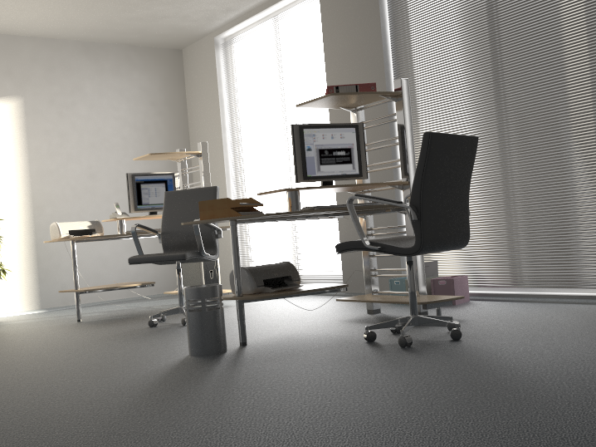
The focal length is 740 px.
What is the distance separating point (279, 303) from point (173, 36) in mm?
3687

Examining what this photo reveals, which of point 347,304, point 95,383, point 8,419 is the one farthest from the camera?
point 347,304

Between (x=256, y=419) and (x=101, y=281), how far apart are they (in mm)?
6260

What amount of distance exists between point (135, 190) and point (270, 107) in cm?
184

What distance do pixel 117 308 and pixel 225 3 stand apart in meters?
3.29

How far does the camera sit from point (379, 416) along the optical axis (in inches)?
92.9

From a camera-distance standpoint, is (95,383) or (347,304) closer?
(95,383)

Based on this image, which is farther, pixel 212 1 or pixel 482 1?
pixel 212 1

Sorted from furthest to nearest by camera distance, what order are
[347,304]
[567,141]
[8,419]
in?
[347,304] > [567,141] > [8,419]

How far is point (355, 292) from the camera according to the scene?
21.9 ft

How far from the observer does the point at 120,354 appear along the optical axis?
168 inches

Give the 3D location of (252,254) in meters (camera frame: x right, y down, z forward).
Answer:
(-0.52, 0.36, 8.43)

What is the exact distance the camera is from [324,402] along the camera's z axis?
2623mm

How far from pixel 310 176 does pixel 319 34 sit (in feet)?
9.51

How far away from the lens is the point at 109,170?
8506 millimetres

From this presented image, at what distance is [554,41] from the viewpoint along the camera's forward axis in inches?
193

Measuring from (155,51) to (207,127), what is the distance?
1.16 metres

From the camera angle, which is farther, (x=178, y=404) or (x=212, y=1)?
(x=212, y=1)

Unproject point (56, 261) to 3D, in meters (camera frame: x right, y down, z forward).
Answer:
(-2.64, 0.41, 8.09)

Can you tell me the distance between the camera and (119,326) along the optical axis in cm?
583

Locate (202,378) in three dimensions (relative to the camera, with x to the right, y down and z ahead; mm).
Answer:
(-428, 692, 3292)

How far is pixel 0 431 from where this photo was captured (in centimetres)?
261

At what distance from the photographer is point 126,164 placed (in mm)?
8628
